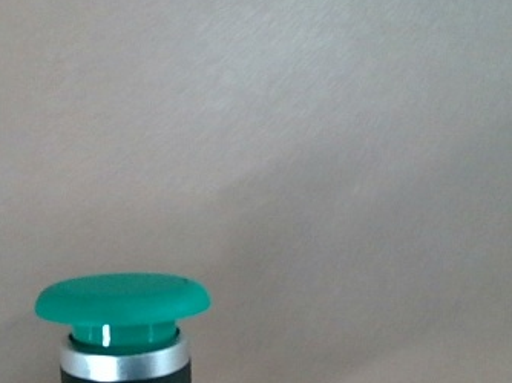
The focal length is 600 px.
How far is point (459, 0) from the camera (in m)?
0.20
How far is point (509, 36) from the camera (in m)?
0.20
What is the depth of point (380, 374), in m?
0.22
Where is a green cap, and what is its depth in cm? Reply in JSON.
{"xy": [117, 311], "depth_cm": 12.6}
